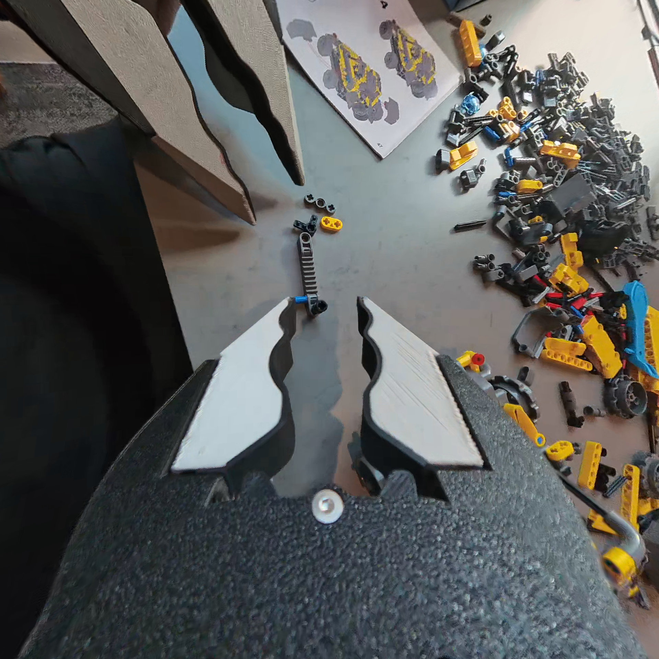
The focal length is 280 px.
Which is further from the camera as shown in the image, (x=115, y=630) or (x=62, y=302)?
(x=62, y=302)

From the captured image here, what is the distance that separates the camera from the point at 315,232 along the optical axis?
0.638ft

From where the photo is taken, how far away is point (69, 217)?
0.767 ft

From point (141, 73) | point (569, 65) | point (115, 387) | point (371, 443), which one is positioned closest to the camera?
point (371, 443)

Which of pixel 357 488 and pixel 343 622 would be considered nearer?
pixel 343 622

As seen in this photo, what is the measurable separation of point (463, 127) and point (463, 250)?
104mm

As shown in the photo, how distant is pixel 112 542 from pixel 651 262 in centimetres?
47.9

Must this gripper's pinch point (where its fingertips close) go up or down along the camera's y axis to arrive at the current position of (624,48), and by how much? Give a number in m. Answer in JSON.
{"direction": "up", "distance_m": 0.318}

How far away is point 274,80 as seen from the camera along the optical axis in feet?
0.449

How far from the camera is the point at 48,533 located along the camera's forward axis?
14.5cm

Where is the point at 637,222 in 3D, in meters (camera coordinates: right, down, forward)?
(0.331, -0.115, 0.296)

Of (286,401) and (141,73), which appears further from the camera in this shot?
(141,73)

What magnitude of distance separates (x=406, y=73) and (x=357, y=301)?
0.219 m

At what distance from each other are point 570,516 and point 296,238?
0.182 metres

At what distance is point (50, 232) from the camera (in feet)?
0.656

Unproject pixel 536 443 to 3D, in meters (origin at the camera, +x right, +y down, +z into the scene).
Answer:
(0.121, 0.067, 0.161)

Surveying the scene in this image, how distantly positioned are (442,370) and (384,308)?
0.118 meters

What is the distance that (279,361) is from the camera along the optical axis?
0.100 meters

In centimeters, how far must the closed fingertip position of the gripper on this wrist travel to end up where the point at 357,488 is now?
12.6

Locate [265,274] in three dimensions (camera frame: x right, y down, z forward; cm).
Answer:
(-4.2, -3.6, 18.1)

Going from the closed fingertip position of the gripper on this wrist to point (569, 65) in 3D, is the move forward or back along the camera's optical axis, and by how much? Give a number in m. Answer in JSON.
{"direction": "forward", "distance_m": 0.118}

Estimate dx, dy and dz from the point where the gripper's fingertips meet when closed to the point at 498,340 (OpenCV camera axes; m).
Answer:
(0.142, 0.023, 0.079)

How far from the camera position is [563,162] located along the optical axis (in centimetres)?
26.6

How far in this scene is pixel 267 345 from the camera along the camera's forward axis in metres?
0.100

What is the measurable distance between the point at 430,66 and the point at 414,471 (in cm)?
31.8

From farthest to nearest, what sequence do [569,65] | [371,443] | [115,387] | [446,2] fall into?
[569,65]
[446,2]
[115,387]
[371,443]

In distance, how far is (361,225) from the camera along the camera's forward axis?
8.06 inches
